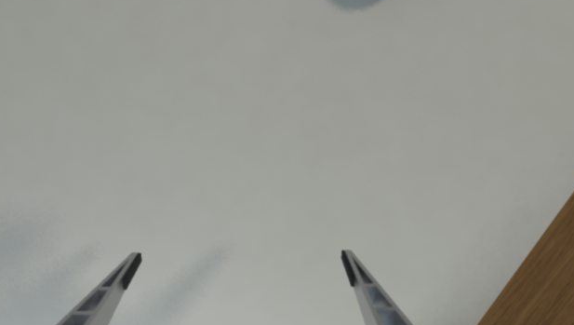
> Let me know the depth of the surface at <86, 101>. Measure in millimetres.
221 mm
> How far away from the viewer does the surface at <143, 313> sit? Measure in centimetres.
28.1 cm
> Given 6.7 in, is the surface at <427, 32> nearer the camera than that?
No
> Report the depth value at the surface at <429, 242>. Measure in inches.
10.9 in
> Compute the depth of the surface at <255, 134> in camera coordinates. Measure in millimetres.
237 mm
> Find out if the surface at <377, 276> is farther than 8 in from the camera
Yes
